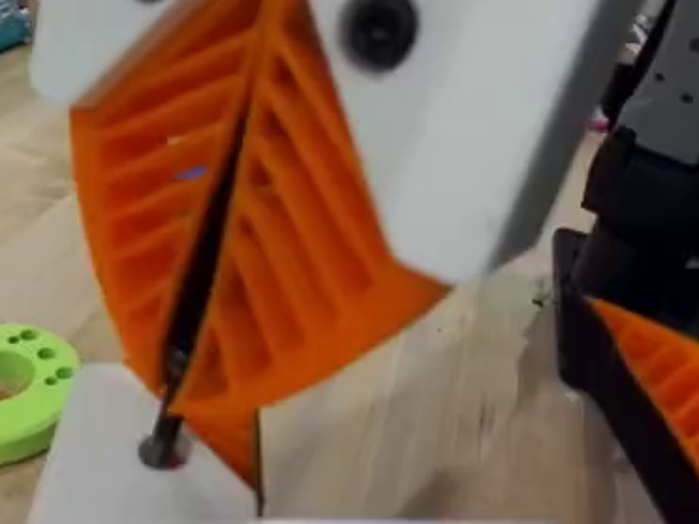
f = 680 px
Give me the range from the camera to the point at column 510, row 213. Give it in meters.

~0.093 meters.

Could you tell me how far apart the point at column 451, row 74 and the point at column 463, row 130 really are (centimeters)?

~0.7 centimeters.

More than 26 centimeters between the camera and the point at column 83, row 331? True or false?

True.

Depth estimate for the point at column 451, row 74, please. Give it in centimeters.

~9.0 centimeters.

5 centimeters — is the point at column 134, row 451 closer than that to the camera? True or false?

False.

